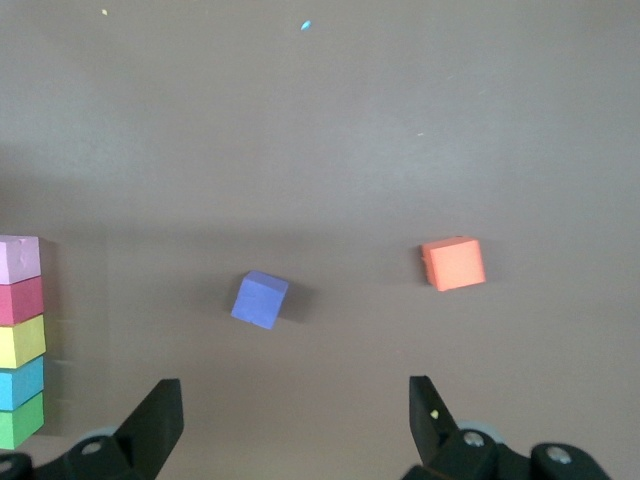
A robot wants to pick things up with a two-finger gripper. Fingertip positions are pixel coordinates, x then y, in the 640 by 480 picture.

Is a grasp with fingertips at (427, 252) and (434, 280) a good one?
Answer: No

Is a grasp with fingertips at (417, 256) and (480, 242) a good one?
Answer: Yes

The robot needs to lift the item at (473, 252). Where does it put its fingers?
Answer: [[447, 231], [456, 290]]

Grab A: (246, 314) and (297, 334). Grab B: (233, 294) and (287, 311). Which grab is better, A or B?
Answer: B

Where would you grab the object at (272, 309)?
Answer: [[236, 288], [288, 307]]

